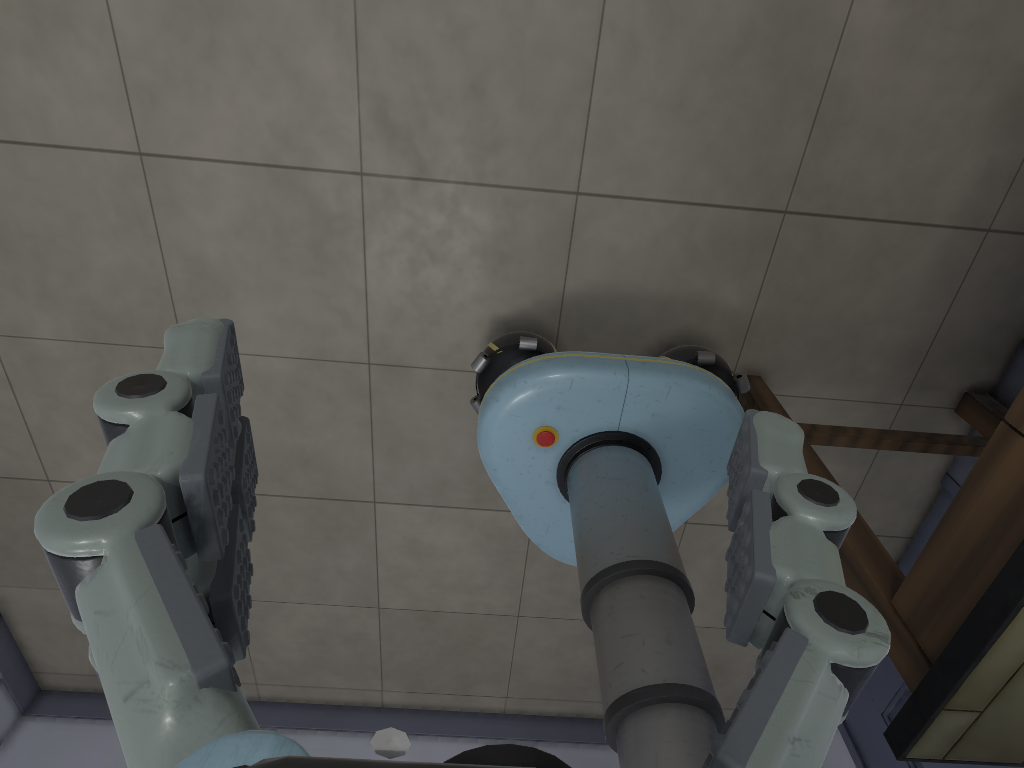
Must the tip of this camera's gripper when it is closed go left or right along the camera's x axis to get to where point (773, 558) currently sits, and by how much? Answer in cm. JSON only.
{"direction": "right", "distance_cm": 4.8}

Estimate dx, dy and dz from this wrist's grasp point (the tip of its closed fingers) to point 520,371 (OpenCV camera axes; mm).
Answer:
(19, -31, 903)

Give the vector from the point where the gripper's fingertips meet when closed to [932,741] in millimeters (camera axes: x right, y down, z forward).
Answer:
(487, 401, 536)

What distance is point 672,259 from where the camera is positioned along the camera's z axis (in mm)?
1176

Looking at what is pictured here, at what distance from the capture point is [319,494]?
4.877ft

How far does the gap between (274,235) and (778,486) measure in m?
1.196

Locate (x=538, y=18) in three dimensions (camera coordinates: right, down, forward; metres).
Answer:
(0.043, -0.597, 0.970)

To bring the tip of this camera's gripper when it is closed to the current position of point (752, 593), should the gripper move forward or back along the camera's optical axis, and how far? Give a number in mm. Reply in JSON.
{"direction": "back", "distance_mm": 46}

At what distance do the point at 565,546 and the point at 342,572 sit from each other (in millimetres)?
730

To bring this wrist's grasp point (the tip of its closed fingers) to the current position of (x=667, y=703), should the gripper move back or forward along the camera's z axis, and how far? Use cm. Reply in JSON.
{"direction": "forward", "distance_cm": 53.0}

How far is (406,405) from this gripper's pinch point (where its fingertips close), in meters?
1.230

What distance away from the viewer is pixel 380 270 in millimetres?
1189

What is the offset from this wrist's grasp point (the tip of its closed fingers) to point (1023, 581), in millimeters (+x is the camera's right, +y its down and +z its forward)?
(485, 177, 413)

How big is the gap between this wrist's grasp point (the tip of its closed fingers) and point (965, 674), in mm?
731

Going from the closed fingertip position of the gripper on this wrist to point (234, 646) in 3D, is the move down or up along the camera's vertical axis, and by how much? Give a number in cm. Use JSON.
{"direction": "down", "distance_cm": 3.8}

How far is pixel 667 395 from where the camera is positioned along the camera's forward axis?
3.387ft

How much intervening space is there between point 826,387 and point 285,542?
1.387m

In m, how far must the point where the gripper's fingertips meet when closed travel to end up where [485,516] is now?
1.418

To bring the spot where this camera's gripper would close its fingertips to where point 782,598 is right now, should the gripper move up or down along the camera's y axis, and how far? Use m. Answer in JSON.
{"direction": "down", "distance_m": 0.027}

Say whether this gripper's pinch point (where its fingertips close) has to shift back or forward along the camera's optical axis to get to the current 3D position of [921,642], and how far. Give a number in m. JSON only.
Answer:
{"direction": "forward", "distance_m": 0.578}
